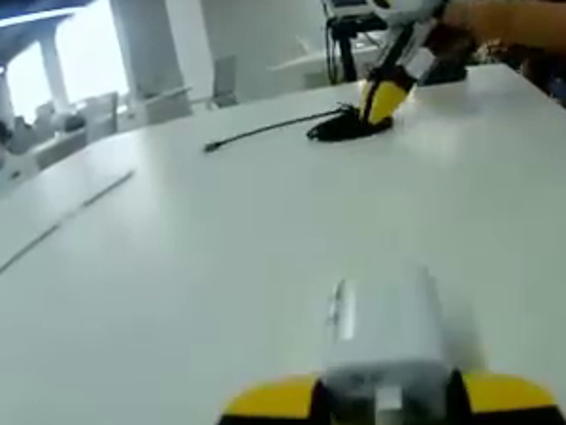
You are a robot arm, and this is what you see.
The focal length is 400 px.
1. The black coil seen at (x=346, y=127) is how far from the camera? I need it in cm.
42.0 centimeters.
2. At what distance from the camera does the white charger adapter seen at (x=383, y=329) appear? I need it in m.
0.110 meters.
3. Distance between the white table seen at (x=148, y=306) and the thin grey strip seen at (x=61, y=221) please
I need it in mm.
305 millimeters.
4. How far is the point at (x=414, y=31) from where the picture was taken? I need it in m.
0.386 meters.
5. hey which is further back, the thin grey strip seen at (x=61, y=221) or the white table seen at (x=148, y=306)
The thin grey strip.
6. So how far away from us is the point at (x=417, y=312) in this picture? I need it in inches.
4.3 inches.
